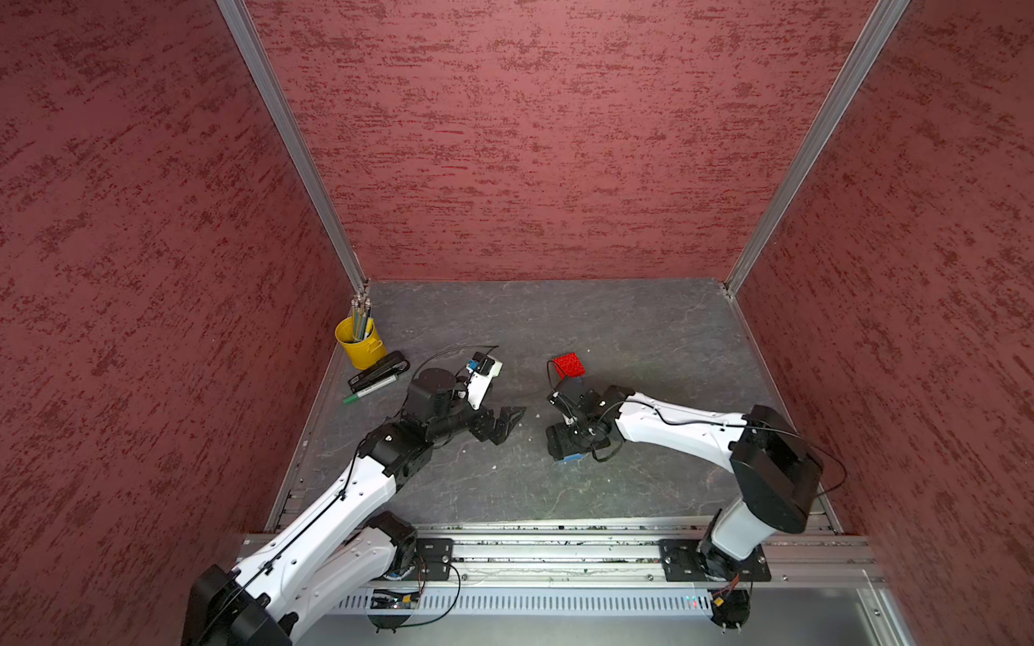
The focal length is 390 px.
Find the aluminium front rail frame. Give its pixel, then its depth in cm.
(644, 581), 75.2 cm
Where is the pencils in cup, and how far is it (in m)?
(362, 320), 0.956 m
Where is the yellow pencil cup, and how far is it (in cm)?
(363, 353), 98.2 cm
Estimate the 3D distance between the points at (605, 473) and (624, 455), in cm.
6.2
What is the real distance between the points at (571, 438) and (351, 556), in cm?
41.1
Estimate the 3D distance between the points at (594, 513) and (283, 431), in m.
0.724
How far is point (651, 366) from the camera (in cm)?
104.3
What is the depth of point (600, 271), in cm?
122.8
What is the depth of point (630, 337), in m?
1.102
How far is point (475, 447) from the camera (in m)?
0.904
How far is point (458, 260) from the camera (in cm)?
119.7
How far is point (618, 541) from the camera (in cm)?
78.9
